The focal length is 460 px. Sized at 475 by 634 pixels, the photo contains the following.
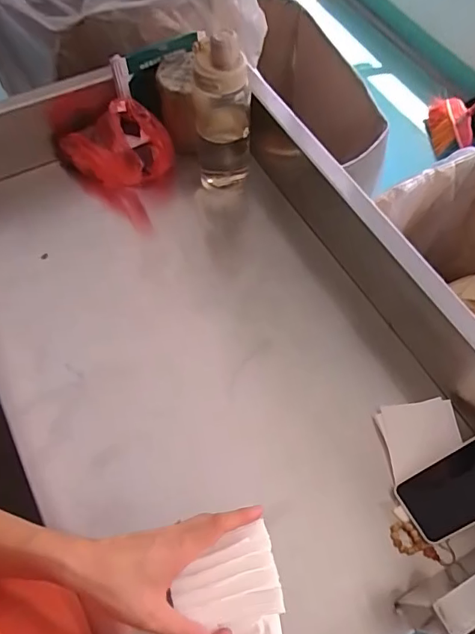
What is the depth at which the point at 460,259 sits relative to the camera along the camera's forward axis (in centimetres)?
105.8

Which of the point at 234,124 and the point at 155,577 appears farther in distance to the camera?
the point at 234,124

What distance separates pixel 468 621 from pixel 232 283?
487 mm

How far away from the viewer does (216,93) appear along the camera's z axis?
2.078 feet

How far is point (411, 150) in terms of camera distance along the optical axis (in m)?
2.22

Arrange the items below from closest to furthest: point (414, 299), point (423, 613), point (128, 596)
1. point (128, 596)
2. point (423, 613)
3. point (414, 299)

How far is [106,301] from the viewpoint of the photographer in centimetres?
64.9

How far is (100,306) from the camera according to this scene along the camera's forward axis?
0.64 m

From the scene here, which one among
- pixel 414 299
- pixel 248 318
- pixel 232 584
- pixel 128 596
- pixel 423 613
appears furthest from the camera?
pixel 248 318

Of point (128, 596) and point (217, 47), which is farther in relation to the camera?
point (217, 47)

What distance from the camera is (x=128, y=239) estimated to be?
73.7cm

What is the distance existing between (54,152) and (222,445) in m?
0.57

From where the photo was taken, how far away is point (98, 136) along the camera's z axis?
75.5 centimetres

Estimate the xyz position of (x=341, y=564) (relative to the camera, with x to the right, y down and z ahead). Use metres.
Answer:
(0.113, 0.272, 0.473)

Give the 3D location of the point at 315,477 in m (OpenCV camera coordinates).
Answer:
(0.093, 0.195, 0.532)

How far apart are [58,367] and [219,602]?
354 millimetres

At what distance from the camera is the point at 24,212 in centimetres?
74.5

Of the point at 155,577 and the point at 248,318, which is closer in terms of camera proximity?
the point at 155,577

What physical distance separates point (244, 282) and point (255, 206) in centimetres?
14.8

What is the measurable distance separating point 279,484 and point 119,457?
0.634 feet

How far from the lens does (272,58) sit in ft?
4.89

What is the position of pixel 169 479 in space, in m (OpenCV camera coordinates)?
(-0.080, 0.194, 0.523)

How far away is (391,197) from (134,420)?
0.64m
